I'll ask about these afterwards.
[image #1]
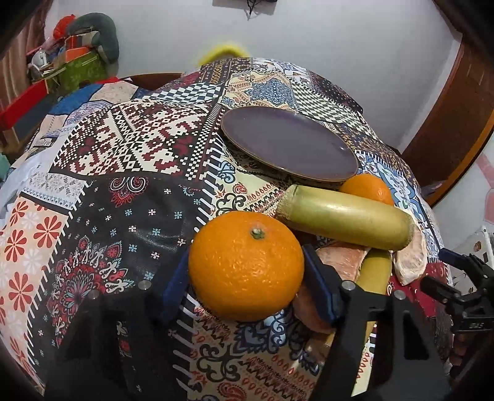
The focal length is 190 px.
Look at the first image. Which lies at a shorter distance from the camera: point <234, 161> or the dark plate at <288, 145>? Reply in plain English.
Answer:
Point <234, 161>, I think.
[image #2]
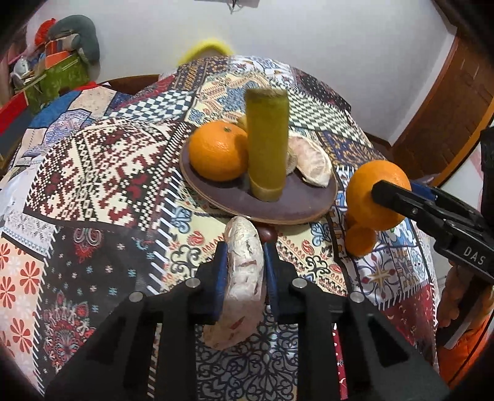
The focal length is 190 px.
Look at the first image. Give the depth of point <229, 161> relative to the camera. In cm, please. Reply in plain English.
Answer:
Depth: 18.6 cm.
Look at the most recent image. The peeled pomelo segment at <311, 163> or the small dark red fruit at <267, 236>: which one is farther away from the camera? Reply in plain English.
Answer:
The peeled pomelo segment is the more distant one.
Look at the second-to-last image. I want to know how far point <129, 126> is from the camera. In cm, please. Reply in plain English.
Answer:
It's about 20.4 cm away.
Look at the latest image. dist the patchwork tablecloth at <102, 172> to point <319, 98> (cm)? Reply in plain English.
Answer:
Best guess: 57.2 cm.
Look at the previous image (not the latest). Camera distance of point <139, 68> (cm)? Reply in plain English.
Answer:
I'd estimate 102.9 cm.
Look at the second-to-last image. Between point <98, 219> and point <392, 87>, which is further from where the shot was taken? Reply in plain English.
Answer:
That would be point <392, 87>.
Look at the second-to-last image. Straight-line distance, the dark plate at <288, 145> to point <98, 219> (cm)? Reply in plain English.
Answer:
23.6 cm or so.
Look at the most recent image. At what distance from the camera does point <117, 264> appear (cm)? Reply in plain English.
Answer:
It's roughly 11.8 cm from the lens.
